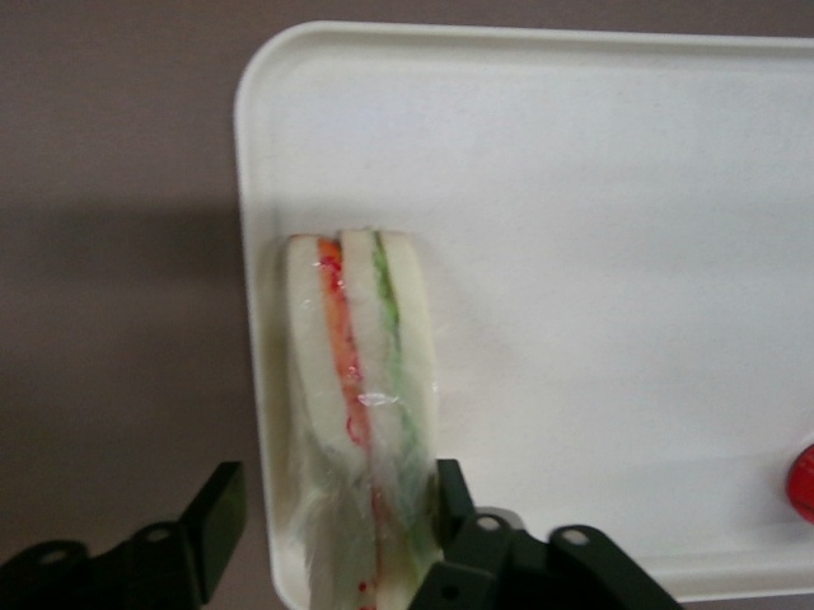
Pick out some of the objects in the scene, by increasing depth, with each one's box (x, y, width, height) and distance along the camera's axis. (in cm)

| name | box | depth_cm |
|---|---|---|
| wrapped sandwich | [286, 230, 152, 380] | 14.9 |
| white tray | [237, 23, 577, 584] | 22.0 |

